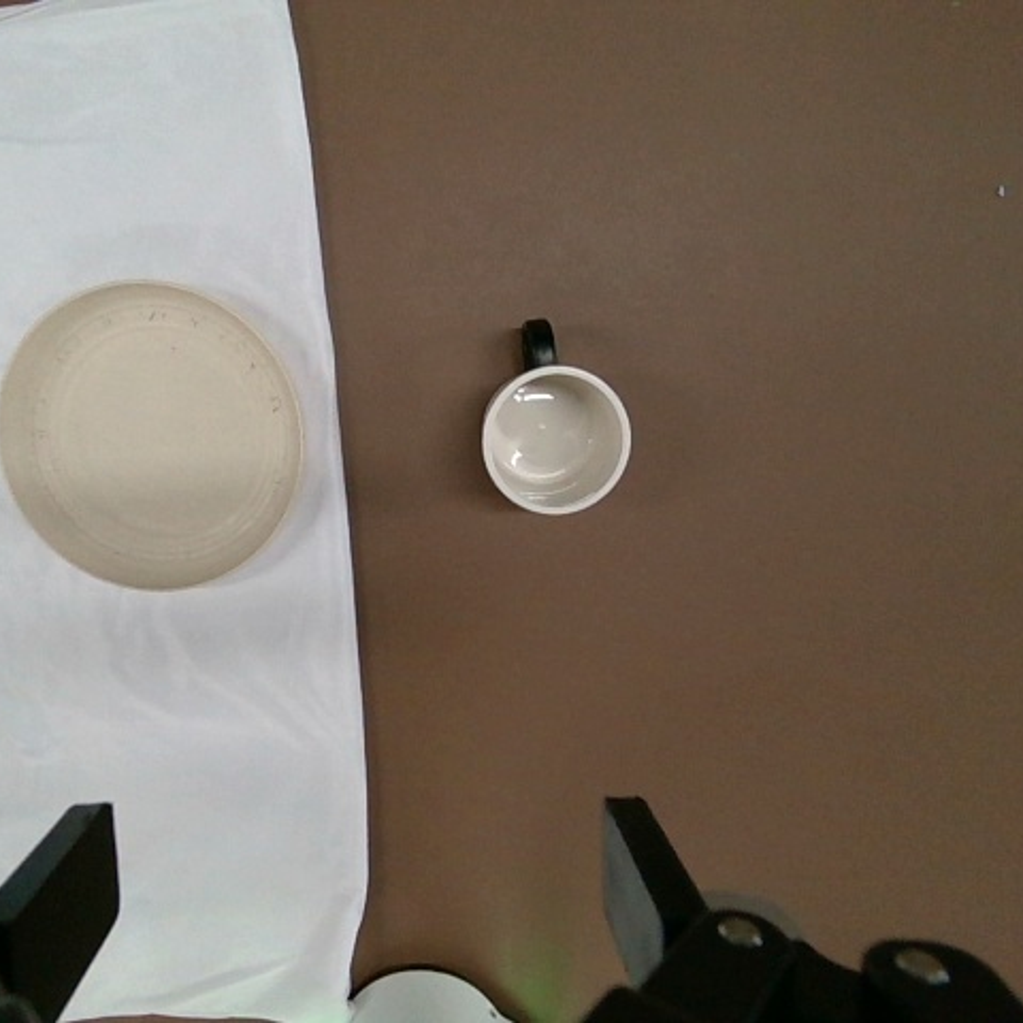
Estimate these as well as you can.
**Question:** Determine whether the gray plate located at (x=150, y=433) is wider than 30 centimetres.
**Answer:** Nope

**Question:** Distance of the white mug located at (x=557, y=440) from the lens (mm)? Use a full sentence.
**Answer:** The depth of the white mug located at (x=557, y=440) is 604 millimetres.

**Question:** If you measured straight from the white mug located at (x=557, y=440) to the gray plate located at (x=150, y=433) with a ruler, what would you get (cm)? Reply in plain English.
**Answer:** Straight-line distance, the white mug located at (x=557, y=440) to the gray plate located at (x=150, y=433): 30 centimetres.

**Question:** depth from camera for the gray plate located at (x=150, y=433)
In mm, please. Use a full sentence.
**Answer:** The estimated depth of the gray plate located at (x=150, y=433) from the camera is 608 millimetres.

